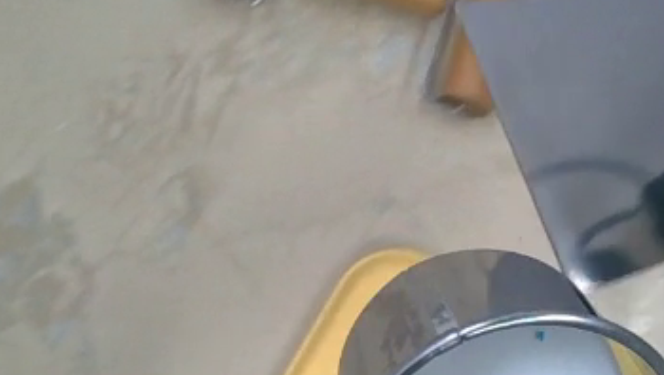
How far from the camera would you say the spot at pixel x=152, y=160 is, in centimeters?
About 44.6 cm.
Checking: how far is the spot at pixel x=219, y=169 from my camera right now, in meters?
That's 0.446 m.
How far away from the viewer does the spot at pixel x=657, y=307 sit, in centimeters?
It's about 43.3 cm away.
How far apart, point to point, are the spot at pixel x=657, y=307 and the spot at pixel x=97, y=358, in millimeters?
Estimated: 301 mm.
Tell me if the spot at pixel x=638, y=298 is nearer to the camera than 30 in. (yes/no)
Yes.
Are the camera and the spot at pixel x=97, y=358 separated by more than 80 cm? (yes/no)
No.
